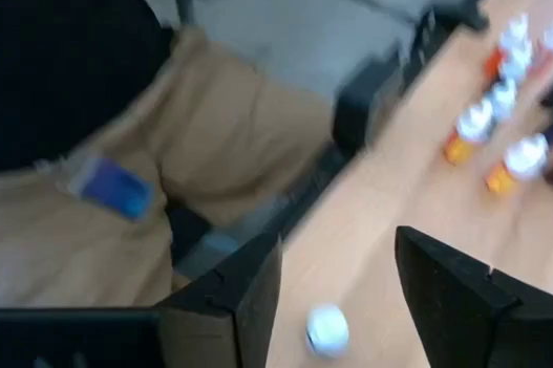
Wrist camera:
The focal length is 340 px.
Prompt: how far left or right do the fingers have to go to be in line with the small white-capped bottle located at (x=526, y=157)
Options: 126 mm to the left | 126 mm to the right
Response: 126 mm to the right

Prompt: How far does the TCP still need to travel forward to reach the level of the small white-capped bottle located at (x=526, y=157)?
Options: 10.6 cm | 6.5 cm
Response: 10.6 cm

